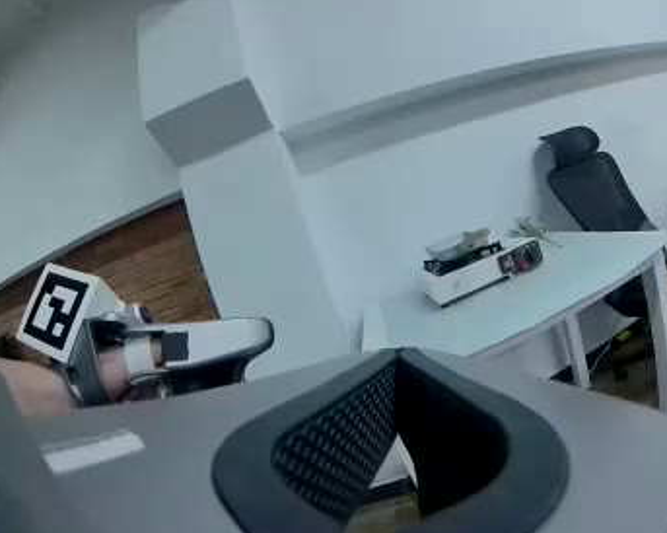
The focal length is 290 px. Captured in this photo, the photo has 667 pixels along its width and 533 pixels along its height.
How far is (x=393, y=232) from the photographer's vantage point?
3.718ft

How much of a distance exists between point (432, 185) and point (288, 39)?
2.724 feet

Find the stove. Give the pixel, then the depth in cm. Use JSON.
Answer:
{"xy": [485, 265], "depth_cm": 69.1}

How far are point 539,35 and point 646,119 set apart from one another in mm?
876

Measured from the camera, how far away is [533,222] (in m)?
0.926

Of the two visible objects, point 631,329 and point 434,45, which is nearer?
point 434,45

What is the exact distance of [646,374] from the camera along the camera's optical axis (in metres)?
0.796

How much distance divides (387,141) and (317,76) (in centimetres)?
37.8

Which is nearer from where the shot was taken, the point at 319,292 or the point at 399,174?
the point at 319,292

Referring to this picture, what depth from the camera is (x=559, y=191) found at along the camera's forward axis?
0.860 meters

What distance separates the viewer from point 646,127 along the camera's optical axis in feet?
2.985

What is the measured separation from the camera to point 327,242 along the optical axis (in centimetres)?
116.7

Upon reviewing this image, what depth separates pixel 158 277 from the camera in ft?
4.208

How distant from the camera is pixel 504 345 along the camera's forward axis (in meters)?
0.462

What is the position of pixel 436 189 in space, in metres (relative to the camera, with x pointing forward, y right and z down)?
(1.098, 0.411, -0.305)

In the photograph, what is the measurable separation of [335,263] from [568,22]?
1.584 m

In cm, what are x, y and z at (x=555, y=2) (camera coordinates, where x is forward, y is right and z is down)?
(77.9, 101.4, -124.0)

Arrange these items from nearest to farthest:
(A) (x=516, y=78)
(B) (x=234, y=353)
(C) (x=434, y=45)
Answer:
(B) (x=234, y=353)
(C) (x=434, y=45)
(A) (x=516, y=78)
